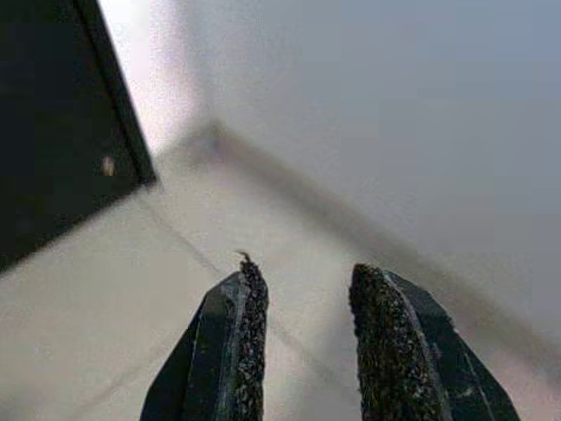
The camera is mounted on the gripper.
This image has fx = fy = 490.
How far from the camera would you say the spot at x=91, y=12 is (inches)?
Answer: Approximately 34.8 inches
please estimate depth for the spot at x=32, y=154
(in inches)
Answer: Approximately 37.2 inches
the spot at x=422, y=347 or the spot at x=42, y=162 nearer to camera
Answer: The spot at x=422, y=347
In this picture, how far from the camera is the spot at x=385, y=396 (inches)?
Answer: Approximately 3.3 inches
